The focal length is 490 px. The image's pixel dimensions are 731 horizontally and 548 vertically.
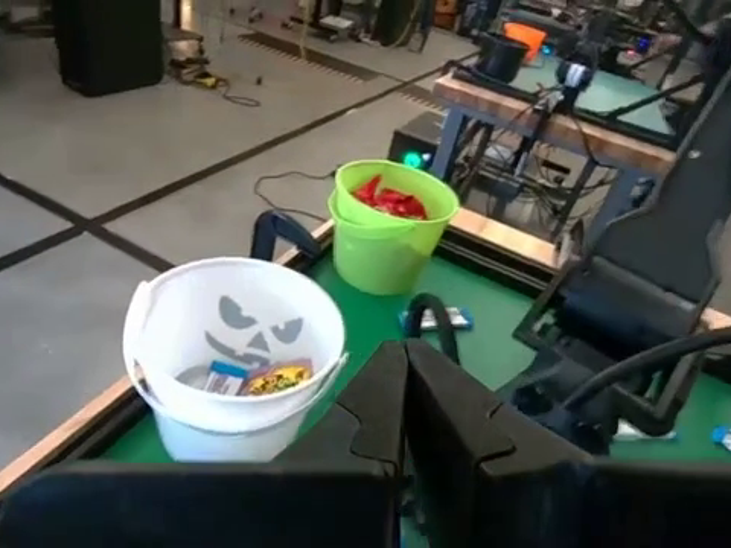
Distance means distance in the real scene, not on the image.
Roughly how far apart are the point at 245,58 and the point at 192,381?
4.339m

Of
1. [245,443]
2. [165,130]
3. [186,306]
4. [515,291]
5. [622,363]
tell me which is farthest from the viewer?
[165,130]

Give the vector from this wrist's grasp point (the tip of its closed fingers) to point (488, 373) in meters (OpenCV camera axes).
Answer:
(0.120, 0.086, 0.414)

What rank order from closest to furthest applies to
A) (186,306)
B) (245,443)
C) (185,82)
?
1. (245,443)
2. (186,306)
3. (185,82)

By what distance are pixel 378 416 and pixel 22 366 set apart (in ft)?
5.446

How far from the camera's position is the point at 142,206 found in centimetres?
215.3

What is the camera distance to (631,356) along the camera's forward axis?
255mm

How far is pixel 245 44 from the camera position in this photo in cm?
453.9

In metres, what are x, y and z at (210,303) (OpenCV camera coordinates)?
(-0.127, 0.024, 0.403)

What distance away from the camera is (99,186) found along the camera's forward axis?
7.236 ft

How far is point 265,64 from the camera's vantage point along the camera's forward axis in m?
4.179

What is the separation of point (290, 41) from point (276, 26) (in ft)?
1.217

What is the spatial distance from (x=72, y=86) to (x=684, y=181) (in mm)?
3518

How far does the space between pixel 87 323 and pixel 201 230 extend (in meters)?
0.662

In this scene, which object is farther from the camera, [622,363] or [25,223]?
[25,223]

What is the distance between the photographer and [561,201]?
106.40 inches

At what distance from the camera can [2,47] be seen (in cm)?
329.6

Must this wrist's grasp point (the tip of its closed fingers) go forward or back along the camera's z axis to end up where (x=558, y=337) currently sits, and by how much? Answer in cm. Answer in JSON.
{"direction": "forward", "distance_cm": 15.5}

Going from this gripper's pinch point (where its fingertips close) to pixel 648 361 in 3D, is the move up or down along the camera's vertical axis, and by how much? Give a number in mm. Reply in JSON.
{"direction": "down", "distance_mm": 23}

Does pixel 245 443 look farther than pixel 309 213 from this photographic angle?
No

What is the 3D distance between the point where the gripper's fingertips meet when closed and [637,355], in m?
0.184

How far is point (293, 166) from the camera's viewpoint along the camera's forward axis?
2.752 metres

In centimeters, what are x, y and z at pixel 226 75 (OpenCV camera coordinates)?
(-106.2, -151.4, 374.7)

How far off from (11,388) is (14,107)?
2.050 metres

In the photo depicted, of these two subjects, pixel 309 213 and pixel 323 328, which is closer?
pixel 323 328

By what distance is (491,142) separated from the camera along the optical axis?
278.0 centimetres

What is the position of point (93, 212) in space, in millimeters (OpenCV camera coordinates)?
(-1138, -258, 2048)
